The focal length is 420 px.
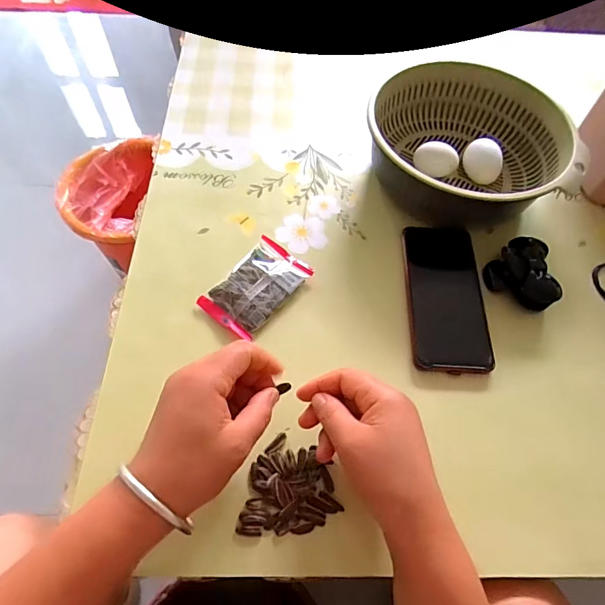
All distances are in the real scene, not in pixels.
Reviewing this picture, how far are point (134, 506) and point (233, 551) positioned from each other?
106 mm

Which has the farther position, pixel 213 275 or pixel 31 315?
pixel 31 315

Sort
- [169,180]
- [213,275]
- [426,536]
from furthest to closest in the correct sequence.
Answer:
[169,180], [213,275], [426,536]

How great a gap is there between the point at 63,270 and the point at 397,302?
1312mm

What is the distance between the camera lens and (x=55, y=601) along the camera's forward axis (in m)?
0.234

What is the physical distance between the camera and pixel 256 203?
490mm

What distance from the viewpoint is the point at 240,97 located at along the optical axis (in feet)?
1.916

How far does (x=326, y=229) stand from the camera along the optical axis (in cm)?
47.5

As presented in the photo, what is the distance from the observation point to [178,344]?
40.0 centimetres

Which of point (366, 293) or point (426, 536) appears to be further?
point (366, 293)

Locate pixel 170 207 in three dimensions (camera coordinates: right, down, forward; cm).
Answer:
(-14.9, -10.8, 48.0)

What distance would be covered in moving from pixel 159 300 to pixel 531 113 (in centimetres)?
48.8

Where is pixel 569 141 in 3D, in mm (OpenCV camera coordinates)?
(290, -176, 460)

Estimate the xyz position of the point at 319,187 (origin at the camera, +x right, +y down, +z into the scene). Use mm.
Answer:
(21, -138, 509)

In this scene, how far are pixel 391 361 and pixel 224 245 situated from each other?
0.213m

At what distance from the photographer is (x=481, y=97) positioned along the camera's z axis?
546 millimetres

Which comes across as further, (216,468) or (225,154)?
(225,154)

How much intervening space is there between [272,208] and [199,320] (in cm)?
16.0

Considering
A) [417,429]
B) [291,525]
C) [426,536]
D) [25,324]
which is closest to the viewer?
[426,536]

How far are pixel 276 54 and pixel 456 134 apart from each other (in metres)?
0.292

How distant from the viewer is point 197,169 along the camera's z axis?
51.4cm

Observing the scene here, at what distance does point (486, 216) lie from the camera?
1.557 feet

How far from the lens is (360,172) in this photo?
1.713 ft
